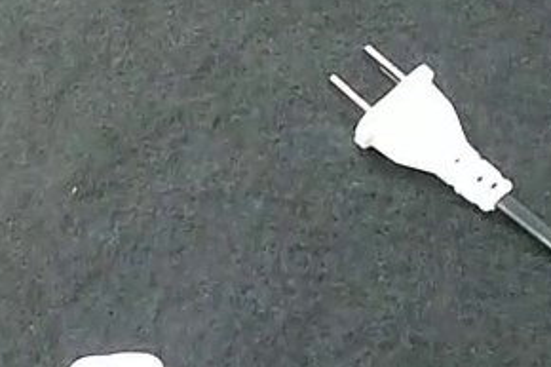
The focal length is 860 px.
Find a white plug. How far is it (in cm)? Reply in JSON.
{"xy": [413, 126], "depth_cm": 21.8}
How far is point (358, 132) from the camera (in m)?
0.224
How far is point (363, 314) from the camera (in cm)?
20.8
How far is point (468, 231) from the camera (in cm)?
21.1
